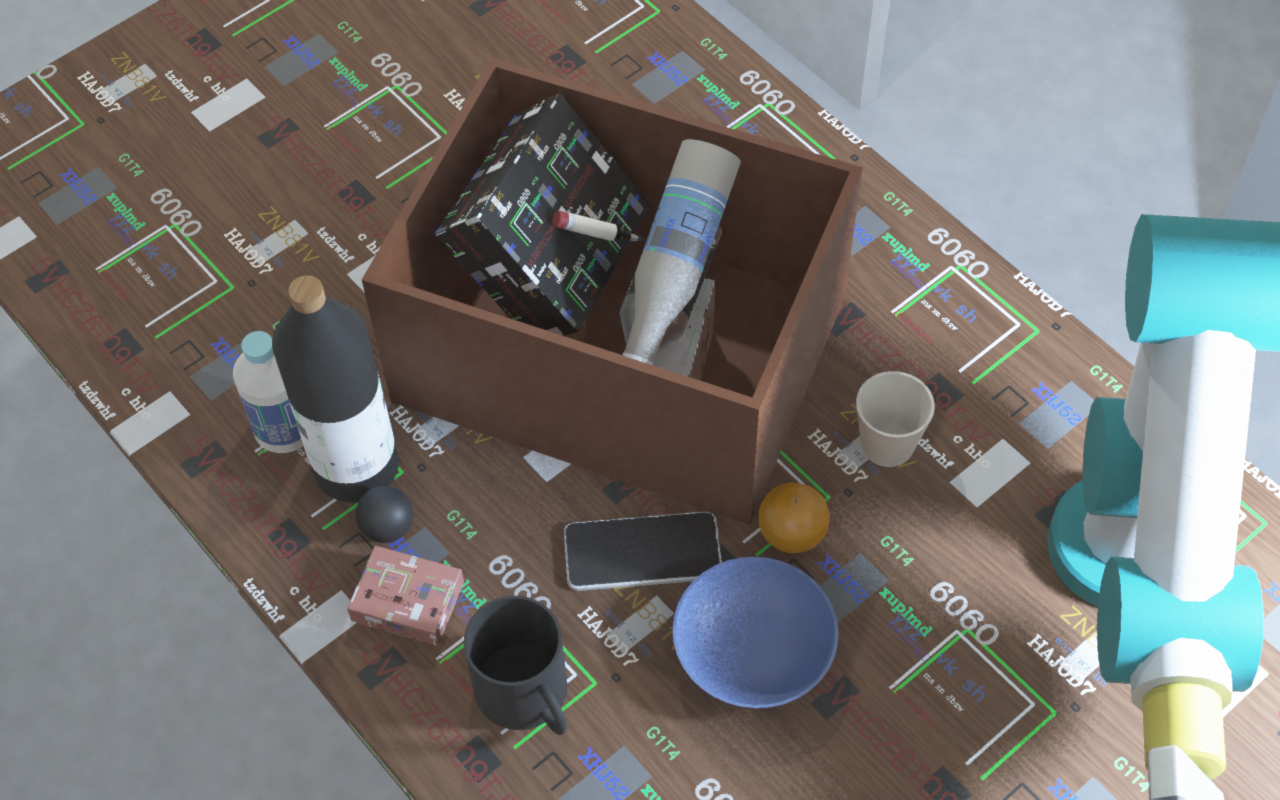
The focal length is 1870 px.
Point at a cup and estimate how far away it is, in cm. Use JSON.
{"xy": [893, 416], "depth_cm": 192.4}
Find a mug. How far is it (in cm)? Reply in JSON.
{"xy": [517, 655], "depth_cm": 179.9}
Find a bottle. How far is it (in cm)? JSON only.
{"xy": [679, 242], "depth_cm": 176.9}
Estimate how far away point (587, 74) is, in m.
2.19
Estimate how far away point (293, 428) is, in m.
1.90
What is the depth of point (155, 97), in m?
2.19
